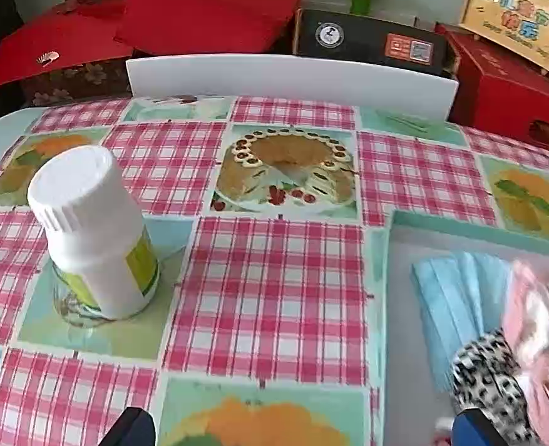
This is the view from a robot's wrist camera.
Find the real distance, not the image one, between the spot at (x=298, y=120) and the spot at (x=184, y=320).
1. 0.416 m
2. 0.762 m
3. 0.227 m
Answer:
3
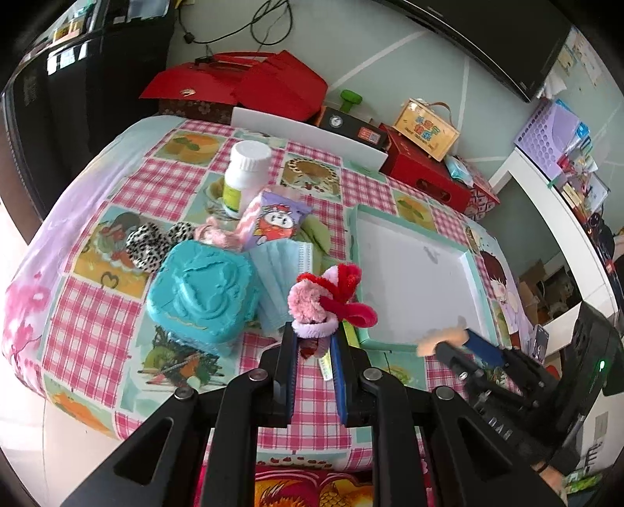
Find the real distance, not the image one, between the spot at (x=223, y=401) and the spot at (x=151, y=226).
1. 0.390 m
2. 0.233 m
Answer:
2
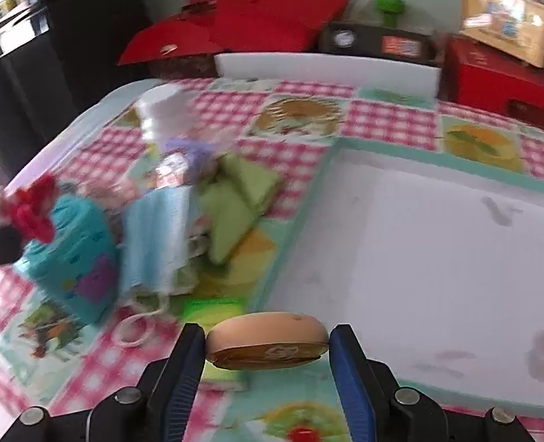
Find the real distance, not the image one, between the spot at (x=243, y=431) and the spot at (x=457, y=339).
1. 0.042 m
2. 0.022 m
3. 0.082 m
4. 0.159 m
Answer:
4
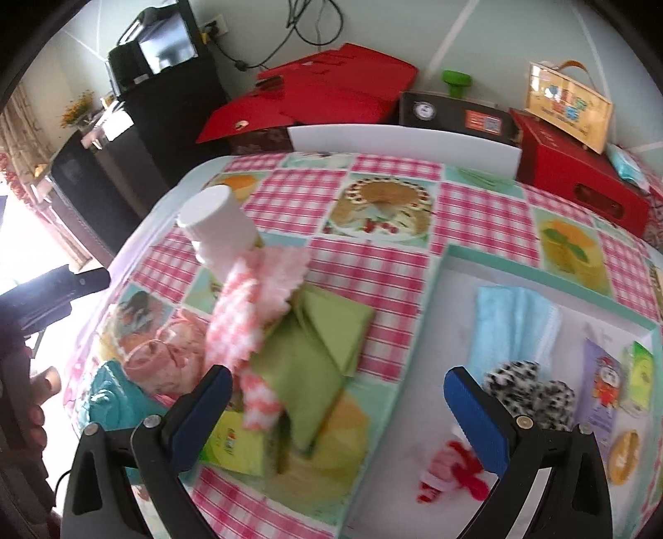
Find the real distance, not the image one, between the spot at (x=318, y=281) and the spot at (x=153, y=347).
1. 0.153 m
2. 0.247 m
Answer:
1
